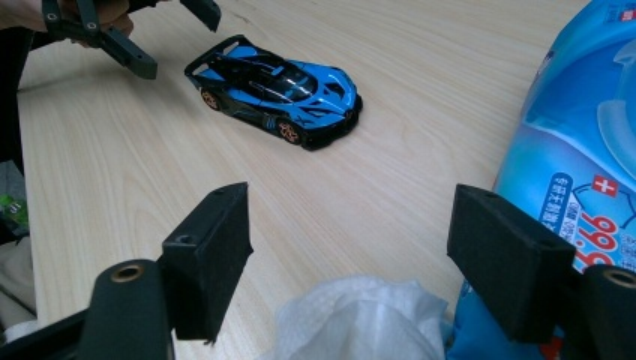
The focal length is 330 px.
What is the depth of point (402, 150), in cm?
21.9
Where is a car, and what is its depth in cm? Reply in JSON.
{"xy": [278, 86], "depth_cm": 24.5}
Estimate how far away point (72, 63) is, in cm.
39.6
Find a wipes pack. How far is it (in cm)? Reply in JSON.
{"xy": [576, 150], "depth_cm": 11.7}
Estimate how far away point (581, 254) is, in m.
0.10
